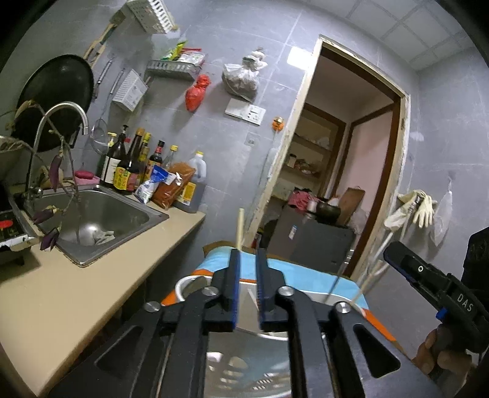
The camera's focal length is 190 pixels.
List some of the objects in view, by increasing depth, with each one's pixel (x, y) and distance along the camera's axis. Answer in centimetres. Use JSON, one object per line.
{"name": "stainless steel sink", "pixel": [102, 209], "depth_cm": 54.7}
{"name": "white plastic basket", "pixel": [132, 89], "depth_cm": 56.5}
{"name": "blue white plastic packet", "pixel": [144, 193], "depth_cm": 63.6}
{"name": "brown seasoning bag", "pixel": [165, 195], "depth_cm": 68.0}
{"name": "red plastic bag", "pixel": [195, 95], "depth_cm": 70.0}
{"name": "white plastic jug", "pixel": [197, 163], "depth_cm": 74.7}
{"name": "red plastic bag", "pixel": [300, 199], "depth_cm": 185.7}

